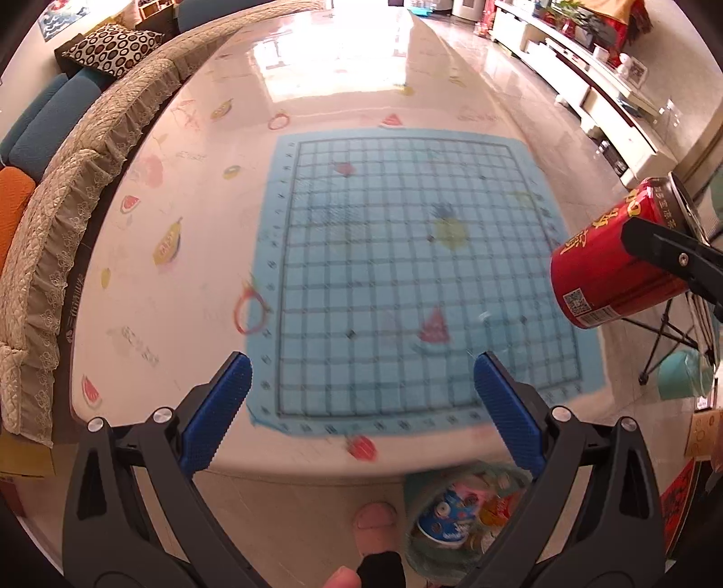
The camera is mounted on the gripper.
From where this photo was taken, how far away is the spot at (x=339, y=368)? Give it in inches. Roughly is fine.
9 in
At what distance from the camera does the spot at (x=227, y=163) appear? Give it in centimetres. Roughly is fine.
32 cm
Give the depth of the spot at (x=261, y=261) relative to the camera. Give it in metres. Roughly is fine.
0.26 m
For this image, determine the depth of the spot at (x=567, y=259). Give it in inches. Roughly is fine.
6 in
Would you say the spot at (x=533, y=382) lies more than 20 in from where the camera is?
no
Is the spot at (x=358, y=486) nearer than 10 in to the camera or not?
no
